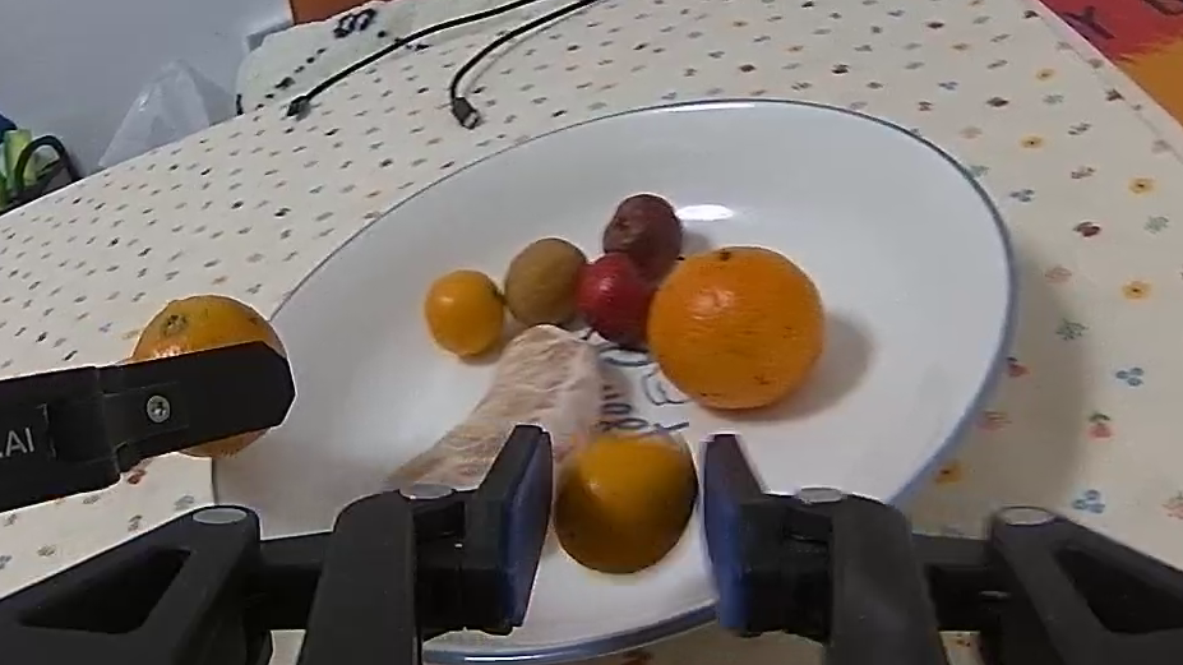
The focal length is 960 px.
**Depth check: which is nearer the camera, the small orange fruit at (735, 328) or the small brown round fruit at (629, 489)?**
The small brown round fruit, by the look of it.

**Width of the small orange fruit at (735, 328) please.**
Just about 42 millimeters.

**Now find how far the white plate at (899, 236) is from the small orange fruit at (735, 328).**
Around 58 millimeters.

